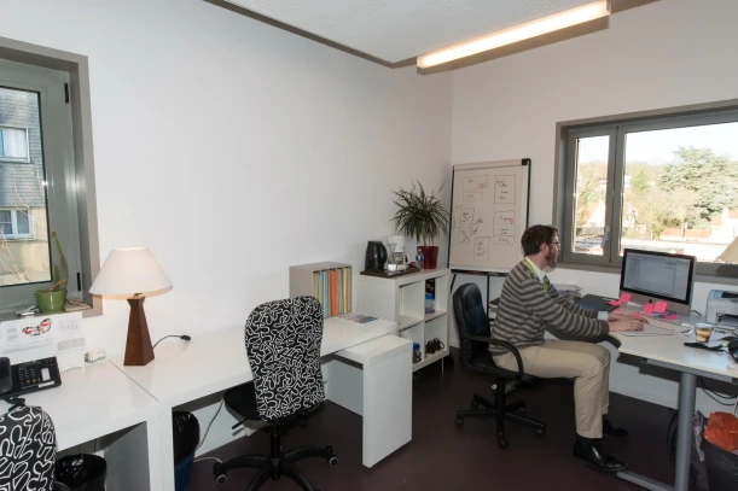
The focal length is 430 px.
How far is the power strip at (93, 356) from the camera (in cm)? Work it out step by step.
Opposite edges: (84, 357), (105, 355)
True size: about 10.8 cm
Size in pixels = sqrt((105 - 84)^2 + (357 - 355)^2) = 21 px
Distance = focal length * true size / size in pixels = 430 * 10.8 / 21 = 221.1 cm
